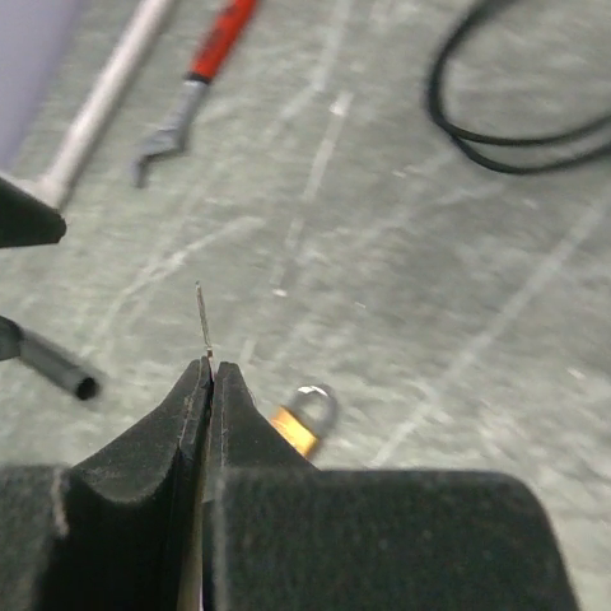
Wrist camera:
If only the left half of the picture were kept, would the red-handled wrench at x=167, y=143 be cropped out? No
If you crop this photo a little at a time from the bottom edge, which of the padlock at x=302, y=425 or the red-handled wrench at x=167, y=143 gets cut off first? The padlock
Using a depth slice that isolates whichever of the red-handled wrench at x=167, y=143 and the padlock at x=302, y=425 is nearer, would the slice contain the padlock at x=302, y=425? Yes
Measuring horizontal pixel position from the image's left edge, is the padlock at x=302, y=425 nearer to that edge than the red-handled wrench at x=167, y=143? No
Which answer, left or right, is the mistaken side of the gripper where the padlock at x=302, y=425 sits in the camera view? Left
